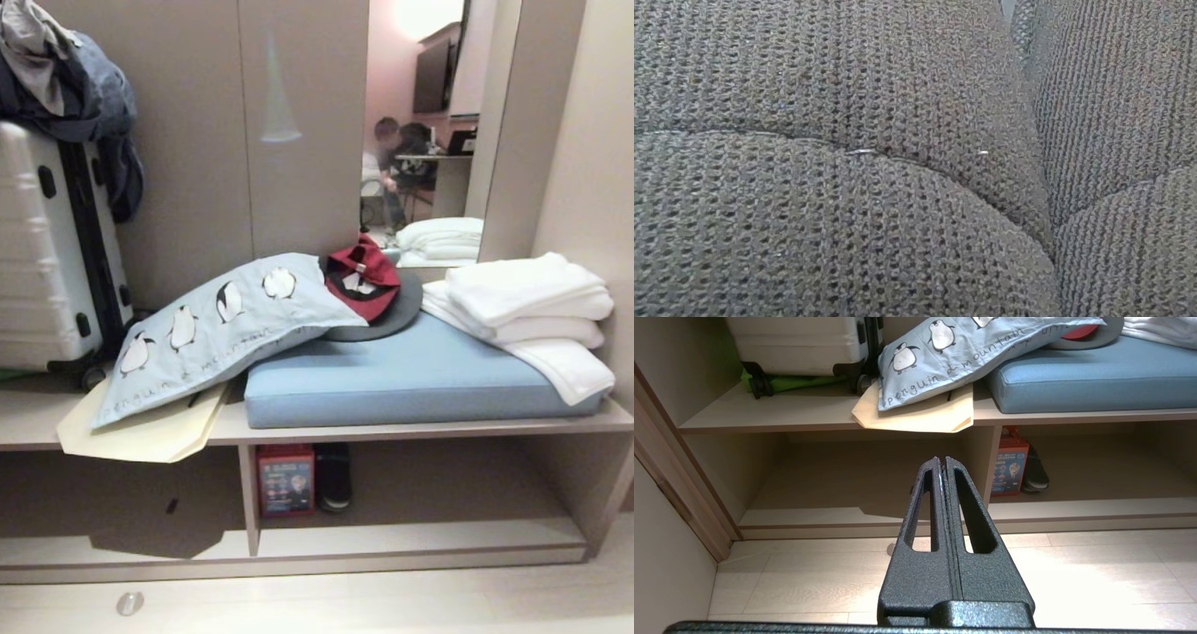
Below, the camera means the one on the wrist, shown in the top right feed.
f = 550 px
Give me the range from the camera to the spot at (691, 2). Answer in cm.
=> Approximately 7.2 centimeters.
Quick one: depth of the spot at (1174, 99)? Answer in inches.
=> 3.1 inches, roughly.
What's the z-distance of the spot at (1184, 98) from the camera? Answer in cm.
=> Approximately 7.8 centimeters.
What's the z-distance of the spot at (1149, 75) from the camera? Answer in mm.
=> The depth is 82 millimeters.
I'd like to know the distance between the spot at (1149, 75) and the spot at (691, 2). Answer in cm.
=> ~6.5 centimeters
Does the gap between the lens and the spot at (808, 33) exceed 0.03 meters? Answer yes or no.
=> Yes
